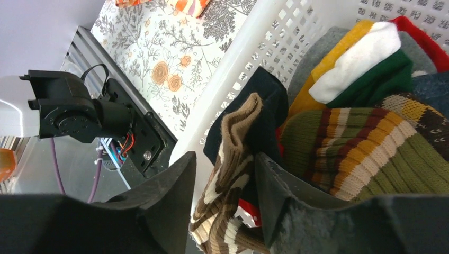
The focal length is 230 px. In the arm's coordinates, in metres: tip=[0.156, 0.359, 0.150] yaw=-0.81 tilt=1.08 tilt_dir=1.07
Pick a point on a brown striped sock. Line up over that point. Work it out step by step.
Brown striped sock: pixel (233, 143)
Where the gripper would land: (287, 157)
Offset right in the picture: about 0.016 m, ignoring height (the point only appears left of the landing spot because of the viewpoint)
Offset up in the picture: about 0.008 m
Picture right, in the arm's axes = (cos(yaw), sin(yaw)) = (cos(-0.81), sin(-0.81)) = (0.689, -0.724)
Picture up, in the arm's axes = (-sin(yaw), cos(yaw)) = (0.724, 0.689)
Move = offset right * picture right + offset up * picture up = 0.016 * (0.689, -0.724) + 0.008 * (0.724, 0.689) = (0.017, -0.006) m
Target = tip + move = (0.156, 0.359) + (0.017, -0.006) = (0.173, 0.353) m
Distance to move = sqrt(0.017^2 + (-0.006)^2) = 0.018 m
Lined up already (within 0.02 m)? 0.018 < 0.02, so yes
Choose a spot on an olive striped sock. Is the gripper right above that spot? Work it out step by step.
Olive striped sock: pixel (360, 143)
Where the gripper would land: (287, 157)
Offset right in the picture: about 0.077 m
Offset up in the picture: about 0.010 m
Picture right, in the arm's axes = (cos(yaw), sin(yaw)) = (cos(-0.81), sin(-0.81)) = (0.689, -0.724)
Picture up, in the arm's axes = (-sin(yaw), cos(yaw)) = (0.724, 0.689)
Move = offset right * picture right + offset up * picture up = 0.077 * (0.689, -0.724) + 0.010 * (0.724, 0.689) = (0.060, -0.049) m
Target = tip + move = (0.156, 0.359) + (0.060, -0.049) = (0.216, 0.310) m
Distance to move = sqrt(0.060^2 + (-0.049)^2) = 0.077 m
Lined up (within 0.02 m)? 0.077 >= 0.02, so no
